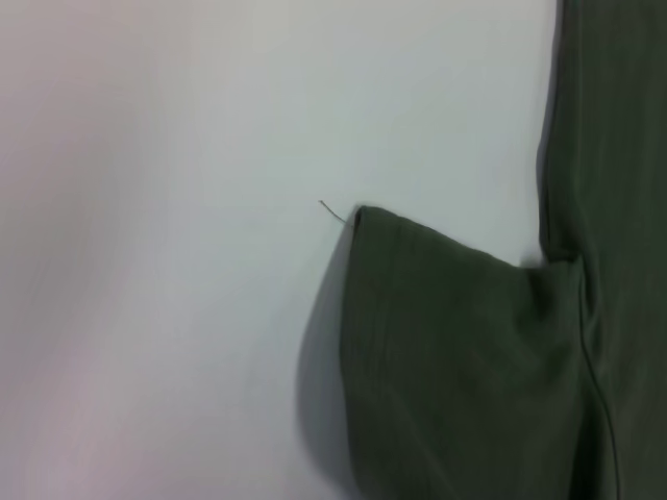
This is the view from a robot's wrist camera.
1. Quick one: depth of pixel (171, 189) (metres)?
0.184 m
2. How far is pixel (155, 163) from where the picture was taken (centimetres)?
18.3 cm
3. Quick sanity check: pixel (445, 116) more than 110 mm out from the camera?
yes
